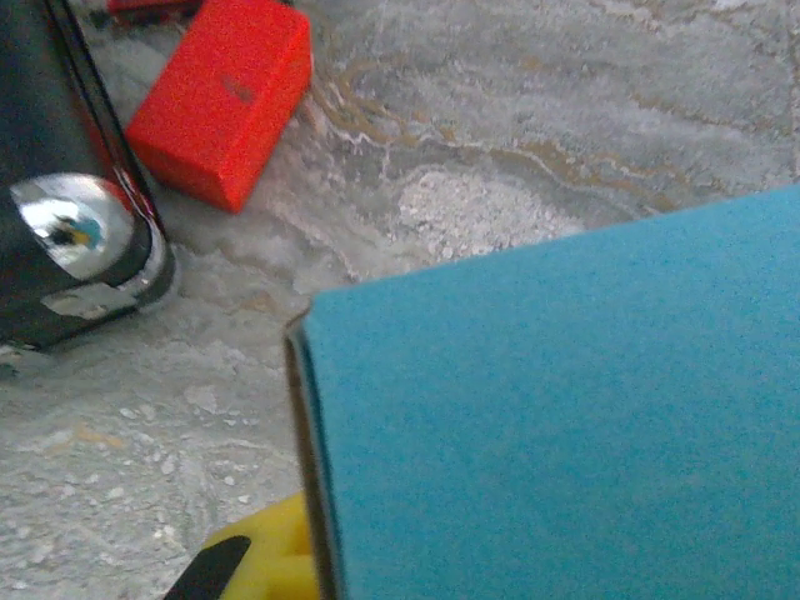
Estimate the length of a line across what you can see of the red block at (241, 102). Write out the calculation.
True span ≈ 3.8 cm
Endpoints: (169, 63), (284, 125)
Apparent span = √((284 − 169)² + (125 − 63)²) = 131 px
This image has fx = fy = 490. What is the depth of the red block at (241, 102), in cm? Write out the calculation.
Distance = focal length × true span / apparent span = 490 × 3.8 / 131 = 14.2 cm
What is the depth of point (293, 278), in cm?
16.2
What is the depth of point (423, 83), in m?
0.185
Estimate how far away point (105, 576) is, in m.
0.136
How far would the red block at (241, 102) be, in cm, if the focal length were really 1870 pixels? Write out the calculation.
Distance = focal length × true span / apparent span = 1870 × 3.8 / 131 = 54.2 cm
